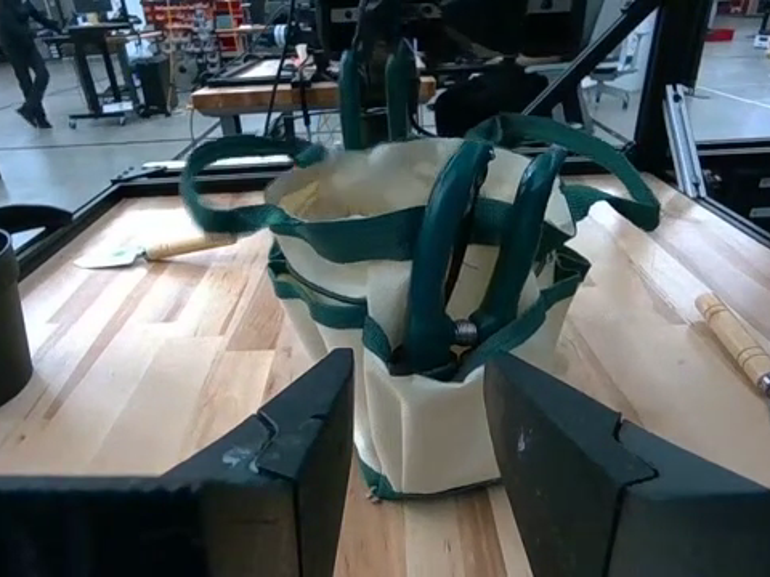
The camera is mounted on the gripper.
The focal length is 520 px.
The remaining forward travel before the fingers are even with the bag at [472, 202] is 9 centimeters.
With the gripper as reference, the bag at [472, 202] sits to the right.
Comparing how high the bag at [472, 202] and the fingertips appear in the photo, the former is higher.
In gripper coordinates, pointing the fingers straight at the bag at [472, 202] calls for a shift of 3 centimeters to the right and 2 centimeters up.
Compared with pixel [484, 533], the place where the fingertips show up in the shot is higher.
